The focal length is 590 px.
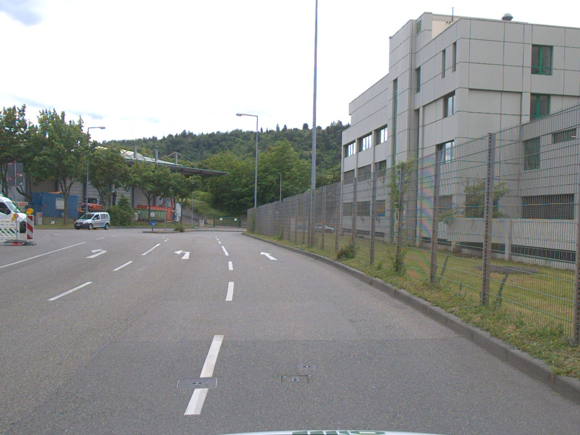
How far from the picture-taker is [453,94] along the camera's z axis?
45.0 m

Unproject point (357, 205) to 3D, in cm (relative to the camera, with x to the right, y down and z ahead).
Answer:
(213, -36, 1842)

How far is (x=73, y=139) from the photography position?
208 feet

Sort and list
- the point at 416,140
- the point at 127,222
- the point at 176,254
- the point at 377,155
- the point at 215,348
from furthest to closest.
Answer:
the point at 127,222 → the point at 377,155 → the point at 416,140 → the point at 176,254 → the point at 215,348

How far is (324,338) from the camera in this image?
755cm

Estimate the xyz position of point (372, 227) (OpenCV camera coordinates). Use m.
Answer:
(2.30, 0.26, 16.29)

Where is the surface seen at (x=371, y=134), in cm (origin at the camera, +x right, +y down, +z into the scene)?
(936, -915, 6726)

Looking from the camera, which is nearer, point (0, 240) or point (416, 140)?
point (0, 240)

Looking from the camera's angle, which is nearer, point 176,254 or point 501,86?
point 176,254

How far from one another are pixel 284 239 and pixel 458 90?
18335 millimetres

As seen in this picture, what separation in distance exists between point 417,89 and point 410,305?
148 feet

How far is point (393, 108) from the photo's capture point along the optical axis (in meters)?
57.1

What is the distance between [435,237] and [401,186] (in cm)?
286

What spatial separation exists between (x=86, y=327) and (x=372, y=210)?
9.74 meters

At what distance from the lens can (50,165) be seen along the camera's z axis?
62.4 meters

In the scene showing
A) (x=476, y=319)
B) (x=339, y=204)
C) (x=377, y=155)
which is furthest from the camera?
(x=377, y=155)

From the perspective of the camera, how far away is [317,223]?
2520cm

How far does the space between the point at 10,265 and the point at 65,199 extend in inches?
2528

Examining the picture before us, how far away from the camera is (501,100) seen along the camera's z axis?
143 ft

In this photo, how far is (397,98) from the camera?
5696cm

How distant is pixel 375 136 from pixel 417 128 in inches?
512

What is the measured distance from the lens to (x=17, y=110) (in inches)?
2532

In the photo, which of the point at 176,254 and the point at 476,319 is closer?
the point at 476,319
